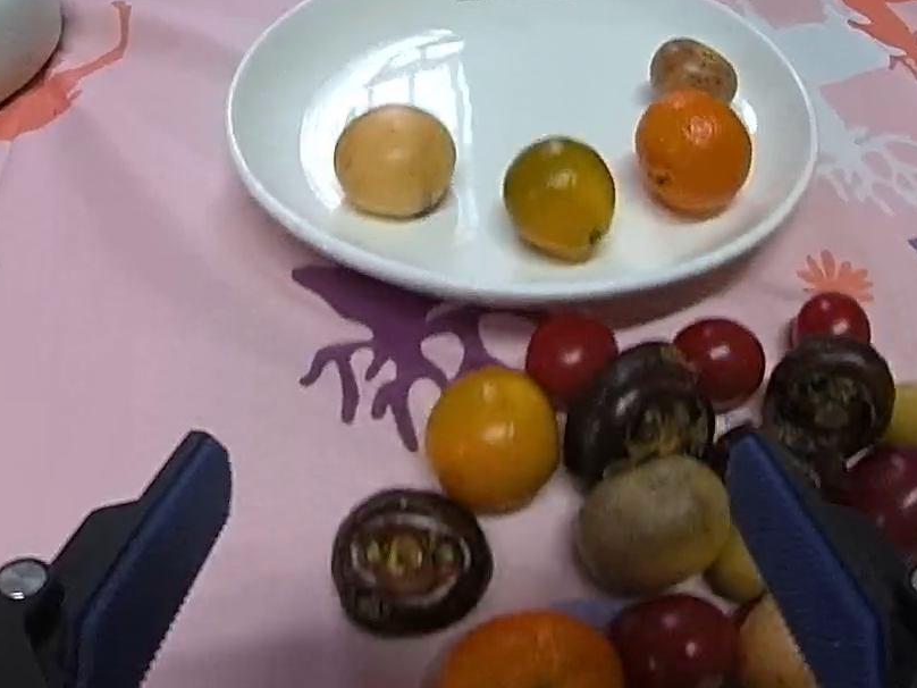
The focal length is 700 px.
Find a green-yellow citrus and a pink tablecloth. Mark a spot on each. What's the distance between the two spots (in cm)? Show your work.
Green-yellow citrus: at (557, 199), depth ≈ 23.3 cm
Pink tablecloth: at (23, 342), depth ≈ 22.6 cm
Gap in the image plane ≈ 20.9 cm
Depth gap = 23.3 − 22.6 = 0.7 cm
Distance = √(gap in the image plane² + depth gap²) = √(20.9² + 0.7²) = 20.9 cm
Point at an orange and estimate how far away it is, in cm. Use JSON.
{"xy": [691, 153], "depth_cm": 24.5}
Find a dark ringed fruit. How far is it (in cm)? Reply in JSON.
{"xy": [409, 562], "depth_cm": 16.7}
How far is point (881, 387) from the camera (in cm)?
18.0
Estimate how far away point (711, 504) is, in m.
0.163
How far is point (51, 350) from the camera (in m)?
0.225
